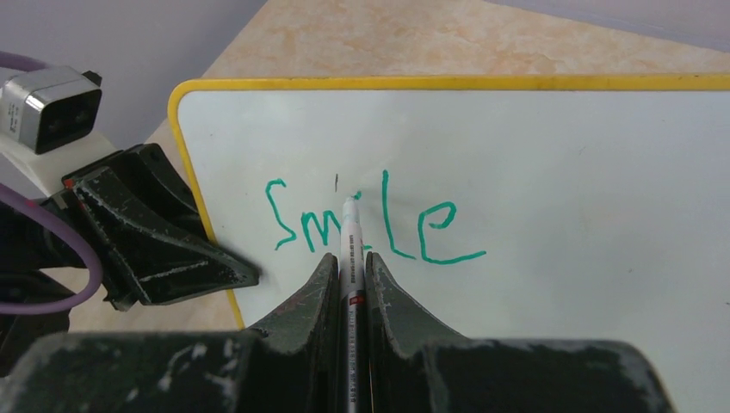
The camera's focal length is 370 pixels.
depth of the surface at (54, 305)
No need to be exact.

Approximately 26 centimeters

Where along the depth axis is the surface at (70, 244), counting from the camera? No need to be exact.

Approximately 22 centimeters

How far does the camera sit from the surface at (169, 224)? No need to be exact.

Approximately 24 centimeters

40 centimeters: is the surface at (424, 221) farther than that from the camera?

No

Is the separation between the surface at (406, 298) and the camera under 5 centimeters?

No

